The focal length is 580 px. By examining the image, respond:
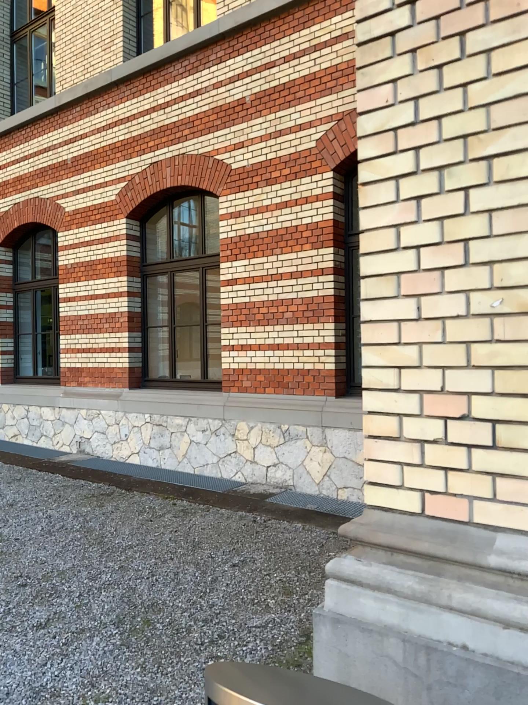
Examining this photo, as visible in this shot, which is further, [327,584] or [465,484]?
[327,584]

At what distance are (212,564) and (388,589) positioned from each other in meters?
2.71

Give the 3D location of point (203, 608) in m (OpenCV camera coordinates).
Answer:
(-0.35, 1.57, 3.43)

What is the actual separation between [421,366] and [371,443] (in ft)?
0.95

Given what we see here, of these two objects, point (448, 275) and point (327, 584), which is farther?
point (327, 584)

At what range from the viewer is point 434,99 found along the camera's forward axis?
161 cm

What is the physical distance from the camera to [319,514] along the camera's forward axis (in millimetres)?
4840

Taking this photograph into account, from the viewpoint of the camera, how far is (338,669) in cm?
167

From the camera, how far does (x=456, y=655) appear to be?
4.85 feet

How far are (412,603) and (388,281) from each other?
0.91m

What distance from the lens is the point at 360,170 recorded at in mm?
1782

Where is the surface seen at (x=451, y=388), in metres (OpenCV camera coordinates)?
(0.52, 0.12, 1.60)

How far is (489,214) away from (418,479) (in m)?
0.76

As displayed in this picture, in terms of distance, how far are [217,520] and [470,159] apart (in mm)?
4088

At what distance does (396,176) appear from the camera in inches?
66.4

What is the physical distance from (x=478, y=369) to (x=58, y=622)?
2.92 meters

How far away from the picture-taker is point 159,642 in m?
3.07

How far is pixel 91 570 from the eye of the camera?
13.2 ft

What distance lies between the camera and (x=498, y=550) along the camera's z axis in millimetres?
1471

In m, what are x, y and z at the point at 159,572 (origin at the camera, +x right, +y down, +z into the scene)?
(-0.71, 1.56, 3.96)
